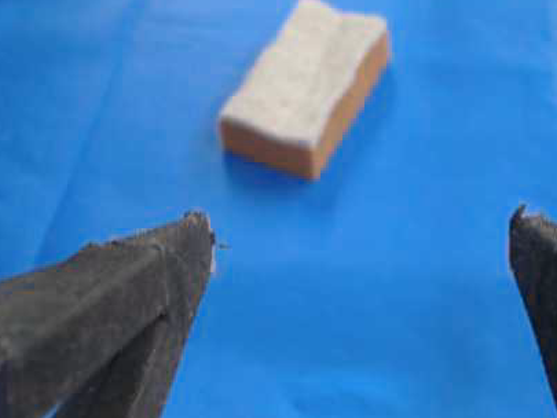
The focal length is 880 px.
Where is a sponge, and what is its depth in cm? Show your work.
Location: (307, 85)
Edges: (259, 56), (356, 117)
Span in pixels = sqrt((356 - 259)^2 + (117 - 56)^2) = 115 px
Real span ≈ 6.1 cm
Distance = focal length * real span / span in pixels = 880 * 6.1 / 115 = 46.7 cm
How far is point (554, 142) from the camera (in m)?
0.471
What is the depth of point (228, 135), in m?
0.450
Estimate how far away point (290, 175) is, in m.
0.454
